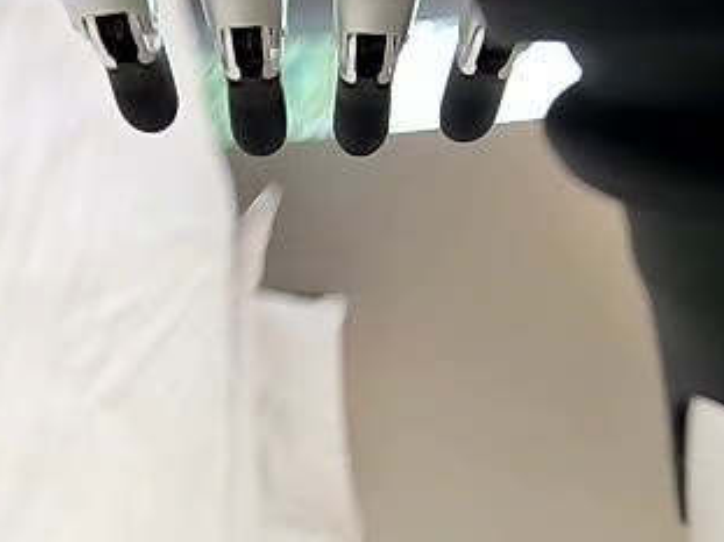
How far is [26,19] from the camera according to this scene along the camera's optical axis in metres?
0.42

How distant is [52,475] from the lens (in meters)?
0.44

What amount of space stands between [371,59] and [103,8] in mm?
58

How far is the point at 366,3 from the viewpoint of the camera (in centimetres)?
14.8

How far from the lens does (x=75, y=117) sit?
522mm

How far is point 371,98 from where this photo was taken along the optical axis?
0.17 metres

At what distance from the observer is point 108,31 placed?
0.14 m

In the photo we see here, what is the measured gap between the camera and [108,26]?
0.461 feet

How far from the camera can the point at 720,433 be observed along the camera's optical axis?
0.222 ft

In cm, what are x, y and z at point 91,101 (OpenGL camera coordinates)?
(-22.2, 14.0, -58.4)

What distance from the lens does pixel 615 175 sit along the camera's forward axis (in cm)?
6.4

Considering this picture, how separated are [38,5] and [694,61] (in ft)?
1.56

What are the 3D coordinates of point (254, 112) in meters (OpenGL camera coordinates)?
(-0.027, 0.039, -0.179)

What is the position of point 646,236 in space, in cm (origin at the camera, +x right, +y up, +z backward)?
(2.5, 0.3, -6.7)
